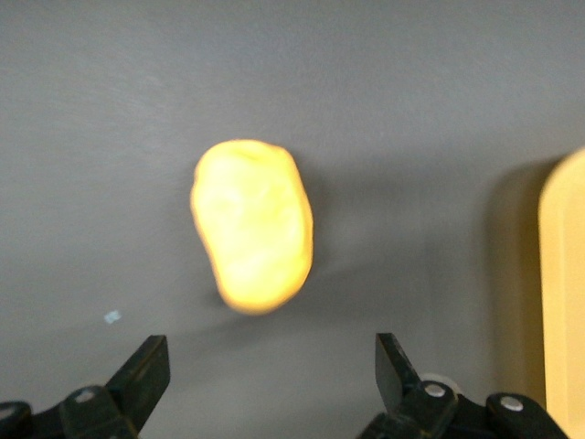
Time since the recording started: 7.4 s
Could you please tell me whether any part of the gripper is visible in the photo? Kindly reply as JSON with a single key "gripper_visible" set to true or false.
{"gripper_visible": true}
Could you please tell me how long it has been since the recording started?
7.4 seconds
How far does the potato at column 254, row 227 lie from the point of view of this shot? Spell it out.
One hundred eighty-two millimetres.
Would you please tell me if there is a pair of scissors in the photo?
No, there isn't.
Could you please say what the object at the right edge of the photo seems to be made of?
It seems to be made of smooth plastic.
